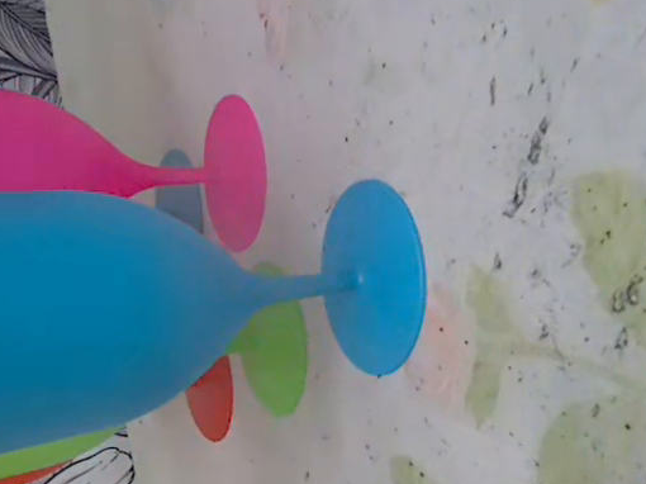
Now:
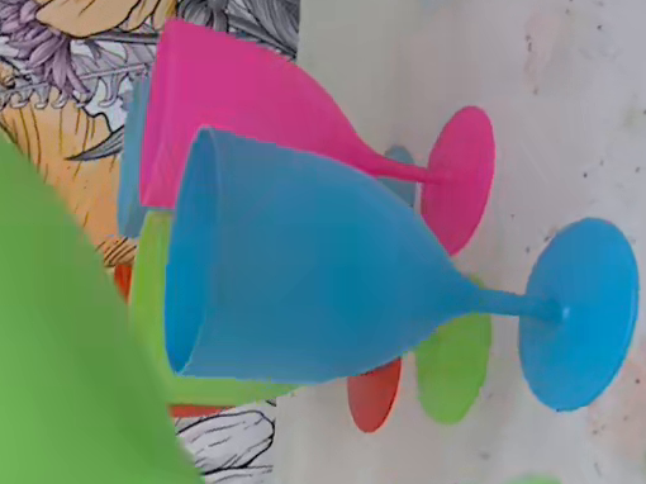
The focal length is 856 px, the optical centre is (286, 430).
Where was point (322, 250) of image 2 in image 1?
[87, 291]
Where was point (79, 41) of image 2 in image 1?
out of view
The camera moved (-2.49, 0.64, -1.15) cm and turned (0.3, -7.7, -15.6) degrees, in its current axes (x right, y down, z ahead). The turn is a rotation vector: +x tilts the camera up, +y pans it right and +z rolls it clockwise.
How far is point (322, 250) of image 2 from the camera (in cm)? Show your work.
In image 1: (87, 291)
Lens distortion: small, but non-square pixels can throw off triangulation
Depth by eye ≈ 28.1 cm
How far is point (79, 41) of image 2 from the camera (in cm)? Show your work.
In image 1: out of view, so can't triangulate
Depth by eye ≈ 72.3 cm
